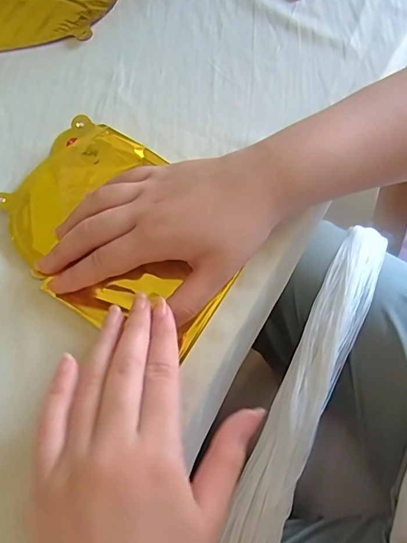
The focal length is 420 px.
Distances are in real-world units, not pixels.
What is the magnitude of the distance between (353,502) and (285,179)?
428mm

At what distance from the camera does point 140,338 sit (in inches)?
10.06

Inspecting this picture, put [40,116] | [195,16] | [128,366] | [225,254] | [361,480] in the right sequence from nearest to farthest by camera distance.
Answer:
[128,366], [225,254], [40,116], [195,16], [361,480]

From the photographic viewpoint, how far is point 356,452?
0.518m

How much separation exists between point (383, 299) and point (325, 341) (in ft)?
0.269

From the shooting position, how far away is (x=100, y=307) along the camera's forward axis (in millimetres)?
293

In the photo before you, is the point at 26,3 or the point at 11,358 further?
the point at 26,3

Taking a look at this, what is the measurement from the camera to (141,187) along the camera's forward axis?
288 mm

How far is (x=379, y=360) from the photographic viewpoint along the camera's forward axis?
0.475m

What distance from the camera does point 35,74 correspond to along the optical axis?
0.363 meters

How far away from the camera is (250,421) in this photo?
0.825 ft

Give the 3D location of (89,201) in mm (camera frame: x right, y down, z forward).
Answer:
(-80, -52, 295)

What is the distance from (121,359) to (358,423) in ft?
1.176

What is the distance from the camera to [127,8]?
39.3 cm

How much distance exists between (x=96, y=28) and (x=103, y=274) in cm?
25.9

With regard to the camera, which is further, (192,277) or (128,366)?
(192,277)

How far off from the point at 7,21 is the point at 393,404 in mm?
561

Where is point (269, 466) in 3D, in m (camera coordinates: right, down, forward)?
(0.060, 0.169, 0.422)

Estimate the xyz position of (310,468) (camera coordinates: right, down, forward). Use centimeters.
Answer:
(12.6, 22.1, 54.9)

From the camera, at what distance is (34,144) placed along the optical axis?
1.115 feet

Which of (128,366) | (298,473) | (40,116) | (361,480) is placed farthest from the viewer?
(361,480)

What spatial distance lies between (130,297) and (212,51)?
0.243 metres
